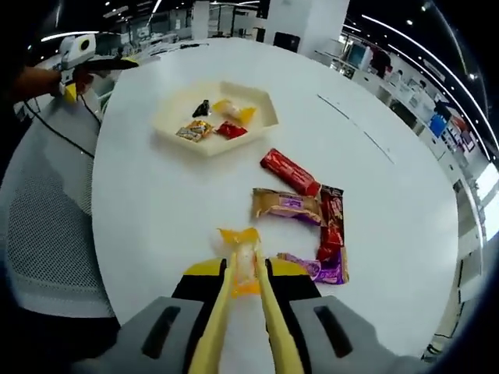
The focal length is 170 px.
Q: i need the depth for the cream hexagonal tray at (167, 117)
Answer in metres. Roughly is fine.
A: 0.24 metres
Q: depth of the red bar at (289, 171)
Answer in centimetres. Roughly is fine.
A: 21 centimetres
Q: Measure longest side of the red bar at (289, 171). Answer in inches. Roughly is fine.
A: 3 inches
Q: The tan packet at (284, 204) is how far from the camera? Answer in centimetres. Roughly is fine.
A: 17 centimetres
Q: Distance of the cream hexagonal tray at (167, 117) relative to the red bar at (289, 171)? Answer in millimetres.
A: 222 millimetres
